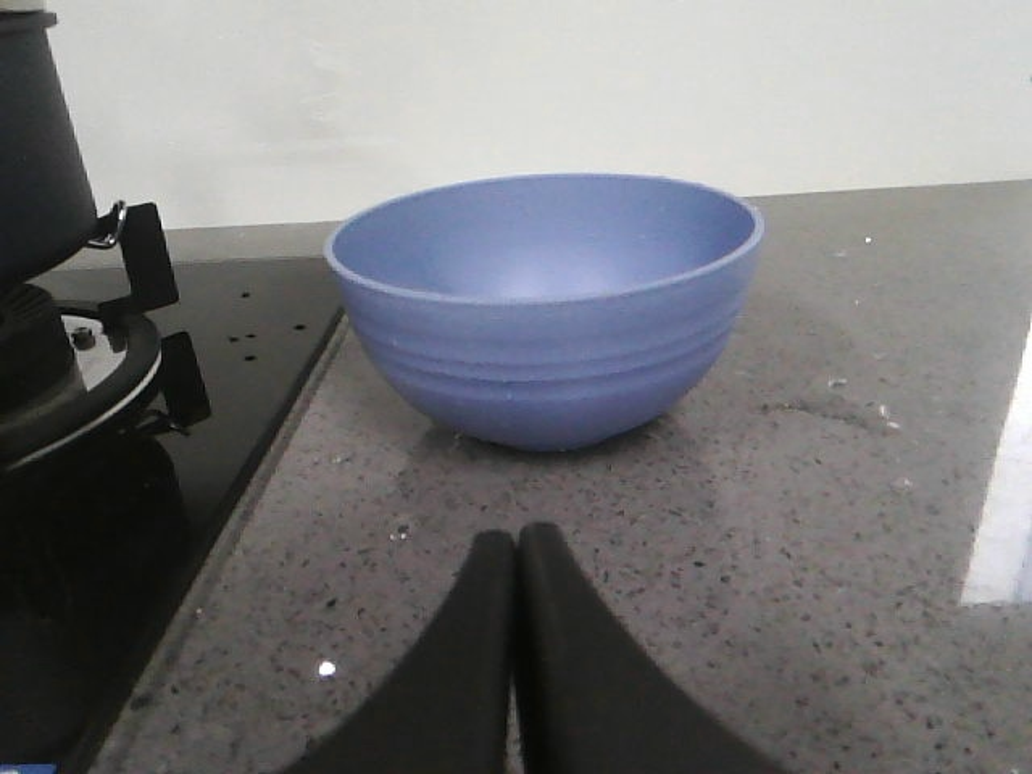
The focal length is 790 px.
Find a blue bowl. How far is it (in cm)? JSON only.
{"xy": [542, 313], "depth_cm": 21.1}
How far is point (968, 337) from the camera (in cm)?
34.2
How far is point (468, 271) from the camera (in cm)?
33.5
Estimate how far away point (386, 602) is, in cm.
21.7
